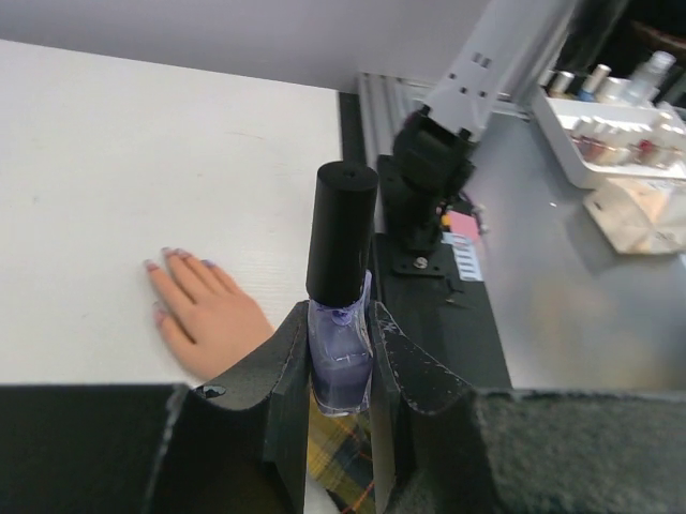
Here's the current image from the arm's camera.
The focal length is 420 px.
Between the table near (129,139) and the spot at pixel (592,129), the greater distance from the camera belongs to the spot at pixel (592,129).
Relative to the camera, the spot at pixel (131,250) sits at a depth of 17.3 inches.
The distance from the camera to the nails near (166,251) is 17.4 inches.
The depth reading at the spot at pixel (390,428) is 2.8 inches.
